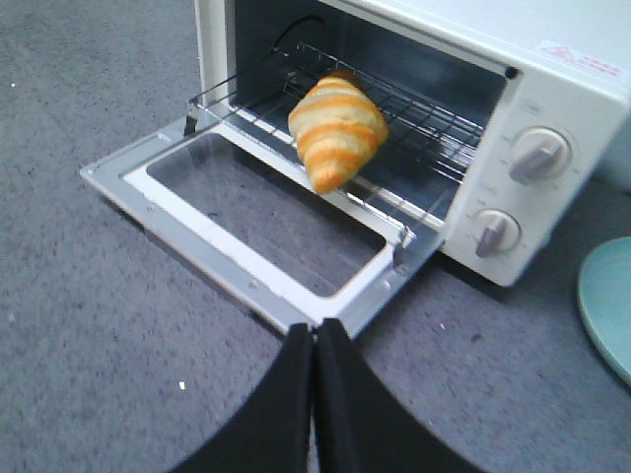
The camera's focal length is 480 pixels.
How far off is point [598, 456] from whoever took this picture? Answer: 0.332 m.
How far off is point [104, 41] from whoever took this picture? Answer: 0.671 m.
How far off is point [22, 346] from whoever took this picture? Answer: 0.345 m.
